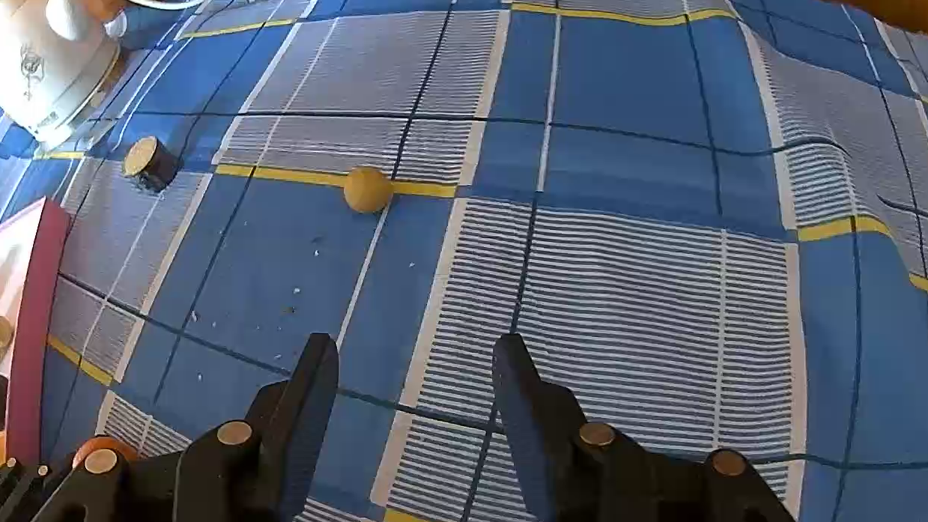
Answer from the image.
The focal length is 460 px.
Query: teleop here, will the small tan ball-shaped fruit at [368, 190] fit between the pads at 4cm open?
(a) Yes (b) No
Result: a
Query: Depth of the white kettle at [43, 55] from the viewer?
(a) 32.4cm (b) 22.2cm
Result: a
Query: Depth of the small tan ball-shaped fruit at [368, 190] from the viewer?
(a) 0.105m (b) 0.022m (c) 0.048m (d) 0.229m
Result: d
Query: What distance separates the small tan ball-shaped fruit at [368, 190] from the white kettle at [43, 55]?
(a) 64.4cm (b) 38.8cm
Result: b
